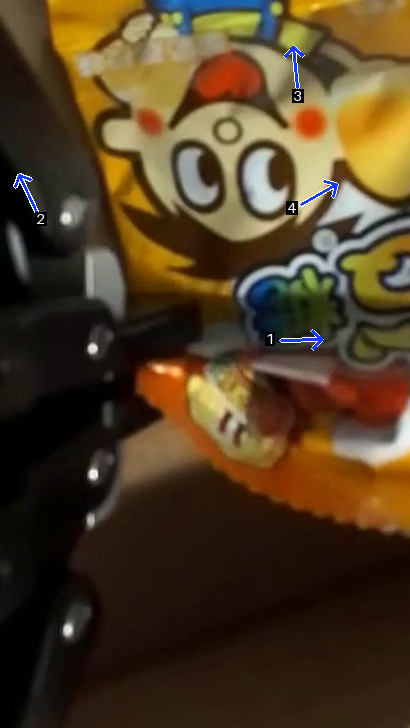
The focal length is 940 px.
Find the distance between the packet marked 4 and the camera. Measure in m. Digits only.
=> 0.163
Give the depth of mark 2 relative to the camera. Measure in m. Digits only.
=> 0.108
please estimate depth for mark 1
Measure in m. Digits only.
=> 0.161
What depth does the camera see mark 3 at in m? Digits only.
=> 0.163
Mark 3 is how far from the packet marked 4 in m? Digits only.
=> 0.026
